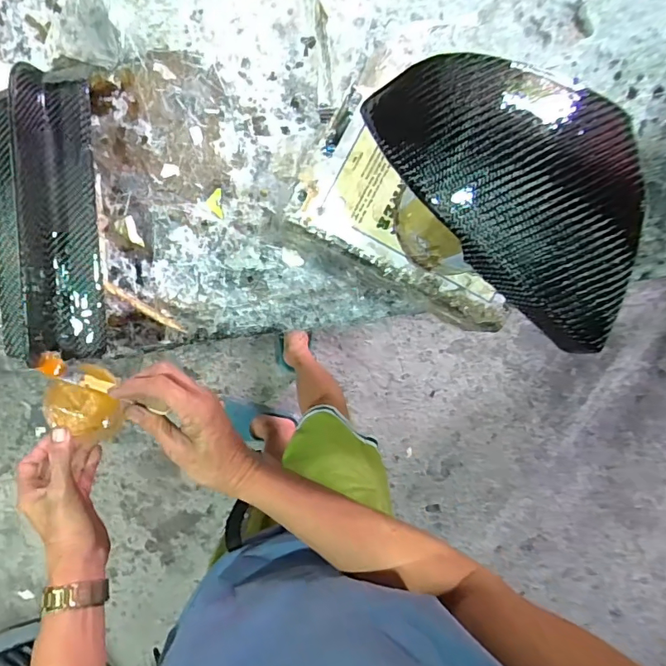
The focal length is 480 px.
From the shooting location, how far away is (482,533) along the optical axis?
1404 mm

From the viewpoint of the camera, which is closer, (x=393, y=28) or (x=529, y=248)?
(x=529, y=248)

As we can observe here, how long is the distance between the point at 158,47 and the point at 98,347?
34.3cm

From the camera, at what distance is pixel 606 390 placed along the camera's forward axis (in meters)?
1.46

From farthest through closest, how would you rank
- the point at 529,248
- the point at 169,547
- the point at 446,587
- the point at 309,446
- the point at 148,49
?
the point at 169,547
the point at 309,446
the point at 148,49
the point at 446,587
the point at 529,248

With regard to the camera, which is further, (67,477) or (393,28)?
(393,28)

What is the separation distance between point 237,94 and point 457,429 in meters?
1.12

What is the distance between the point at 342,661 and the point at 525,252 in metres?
0.29

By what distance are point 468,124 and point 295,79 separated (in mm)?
291

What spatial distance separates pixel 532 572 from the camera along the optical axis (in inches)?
57.98

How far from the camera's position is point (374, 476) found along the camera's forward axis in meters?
0.72

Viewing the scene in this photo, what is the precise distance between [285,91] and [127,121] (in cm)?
18.3

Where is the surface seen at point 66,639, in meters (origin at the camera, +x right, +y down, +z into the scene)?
(-0.224, 0.256, 0.386)

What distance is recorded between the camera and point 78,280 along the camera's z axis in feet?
1.43

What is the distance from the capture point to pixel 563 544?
1.47 m

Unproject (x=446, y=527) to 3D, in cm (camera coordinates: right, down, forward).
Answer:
(31.9, 55.4, 139.2)

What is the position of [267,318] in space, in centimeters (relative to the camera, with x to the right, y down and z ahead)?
(-8.0, -1.7, 57.4)

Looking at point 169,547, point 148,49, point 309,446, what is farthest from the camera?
point 169,547

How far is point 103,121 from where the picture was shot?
1.735 feet

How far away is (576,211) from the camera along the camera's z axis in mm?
338

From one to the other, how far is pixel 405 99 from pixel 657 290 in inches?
50.74

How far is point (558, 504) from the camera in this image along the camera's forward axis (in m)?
1.45

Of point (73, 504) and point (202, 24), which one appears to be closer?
point (73, 504)
